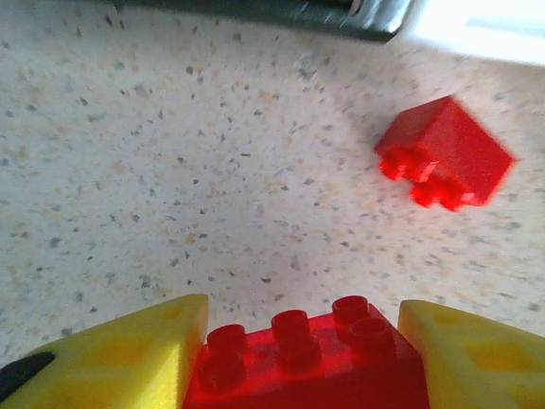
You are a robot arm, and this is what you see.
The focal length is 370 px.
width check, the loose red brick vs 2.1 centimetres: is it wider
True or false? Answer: True
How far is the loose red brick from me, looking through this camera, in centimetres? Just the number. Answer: 11.0
